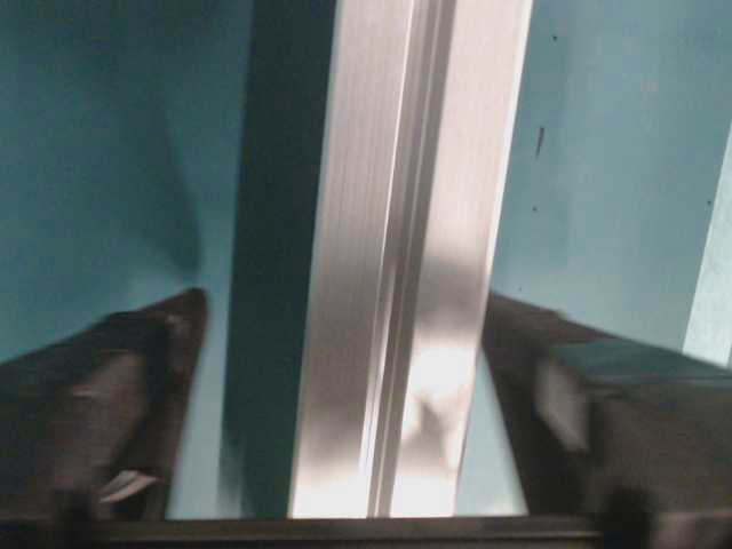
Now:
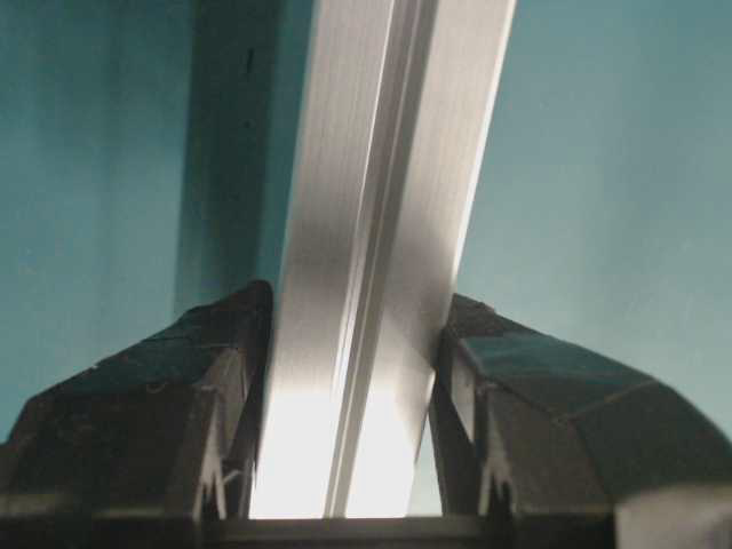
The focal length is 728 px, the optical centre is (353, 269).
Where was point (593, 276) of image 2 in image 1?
out of view
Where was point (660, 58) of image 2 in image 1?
out of view
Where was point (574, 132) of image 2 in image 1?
out of view
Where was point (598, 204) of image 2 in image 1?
out of view
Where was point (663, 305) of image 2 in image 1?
out of view
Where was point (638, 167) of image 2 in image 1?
out of view
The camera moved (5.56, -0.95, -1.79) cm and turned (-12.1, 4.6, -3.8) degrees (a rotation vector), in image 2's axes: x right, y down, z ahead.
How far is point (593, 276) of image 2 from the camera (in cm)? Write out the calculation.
Same point in image 1: out of view, so can't triangulate
Depth by eye: about 20.2 cm
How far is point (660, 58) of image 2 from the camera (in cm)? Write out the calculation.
Same point in image 1: out of view, so can't triangulate
Depth by eye: about 17.9 cm
